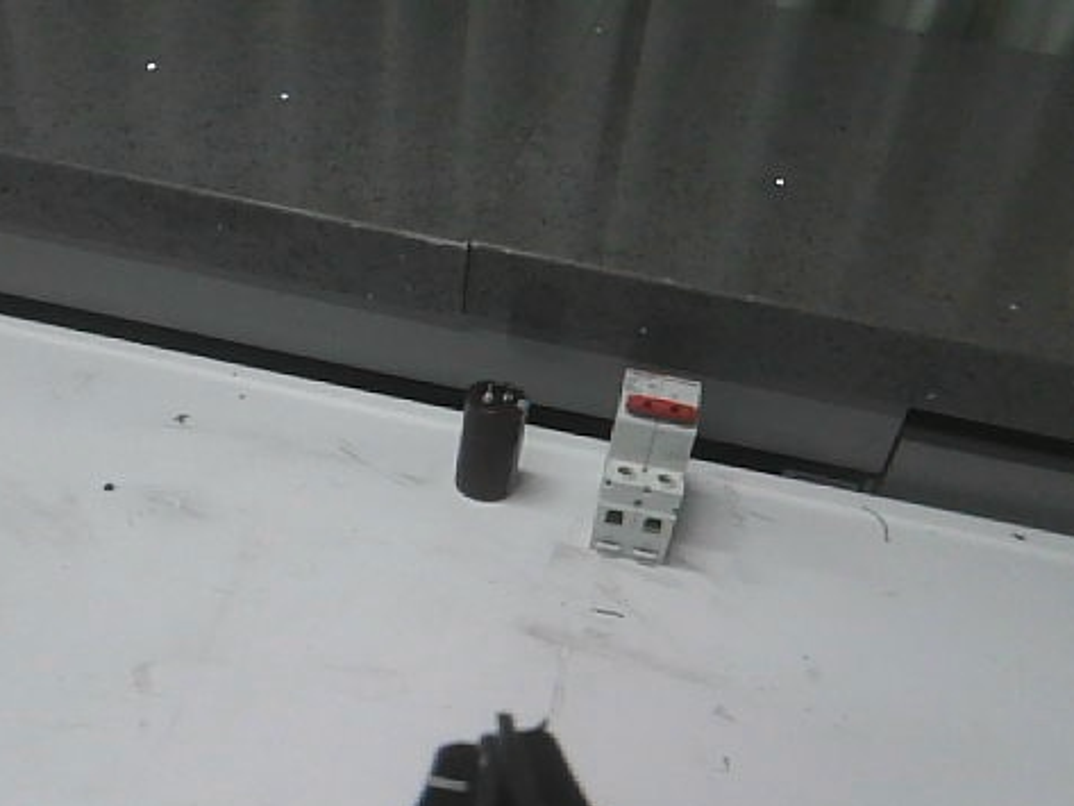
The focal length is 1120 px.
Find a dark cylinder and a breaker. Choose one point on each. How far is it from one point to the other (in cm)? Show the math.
Dark cylinder: at (496, 407), depth ≈ 51.4 cm
Breaker: at (641, 487), depth ≈ 48.8 cm
Offset across the image ≈ 7.3 cm
Depth offset = 51.4 − 48.8 = 2.6 cm
Distance = √(offset across the image² + depth offset²) = √(7.3² + 2.6²) = 7.7 cm
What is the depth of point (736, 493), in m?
0.568
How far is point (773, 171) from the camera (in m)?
0.672
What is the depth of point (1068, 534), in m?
0.574
